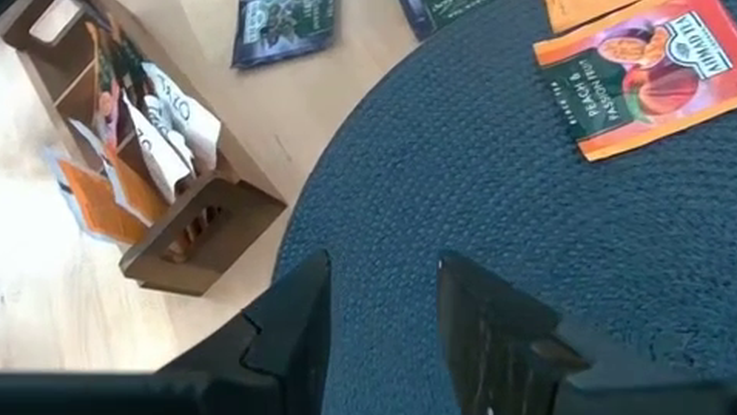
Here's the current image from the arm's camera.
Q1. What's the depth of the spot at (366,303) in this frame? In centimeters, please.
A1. Around 25.2 cm.

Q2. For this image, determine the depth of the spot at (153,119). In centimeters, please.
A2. Around 25.0 cm.

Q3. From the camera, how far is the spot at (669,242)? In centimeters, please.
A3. Around 21.1 cm.

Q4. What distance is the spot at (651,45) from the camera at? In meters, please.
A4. Around 0.232 m.

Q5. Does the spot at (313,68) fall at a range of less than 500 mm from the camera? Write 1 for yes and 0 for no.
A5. 1

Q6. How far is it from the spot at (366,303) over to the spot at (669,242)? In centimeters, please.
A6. Around 13.5 cm.

